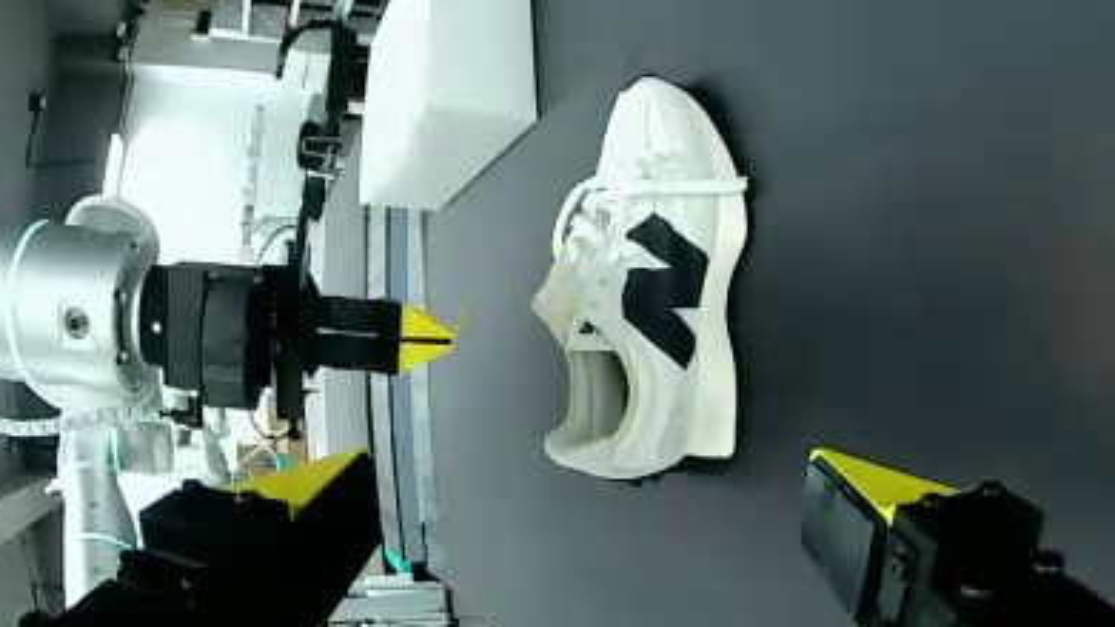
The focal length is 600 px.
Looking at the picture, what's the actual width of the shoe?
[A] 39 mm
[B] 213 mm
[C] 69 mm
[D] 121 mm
[D] 121 mm
